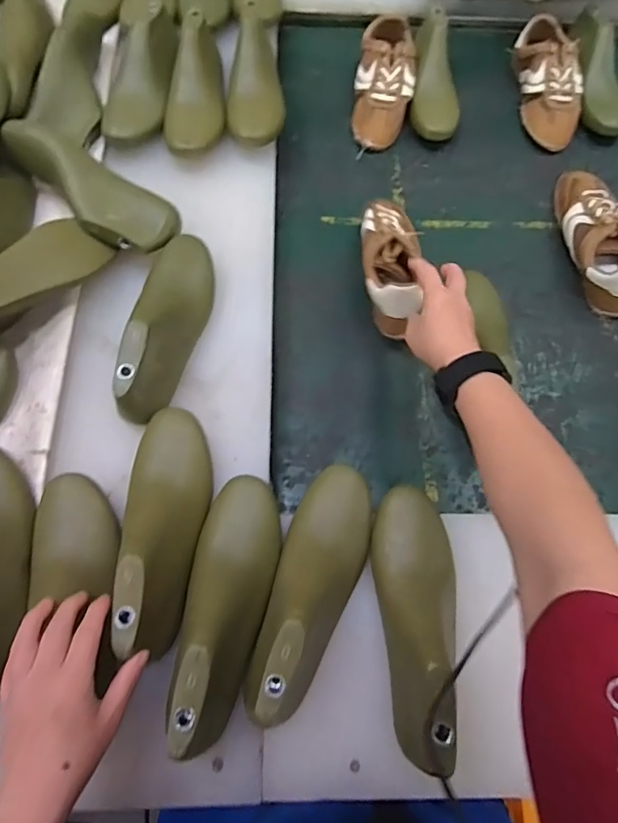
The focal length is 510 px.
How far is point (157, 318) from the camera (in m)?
0.514
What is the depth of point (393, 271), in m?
0.600
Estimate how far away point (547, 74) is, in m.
0.749
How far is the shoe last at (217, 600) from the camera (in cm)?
43.7
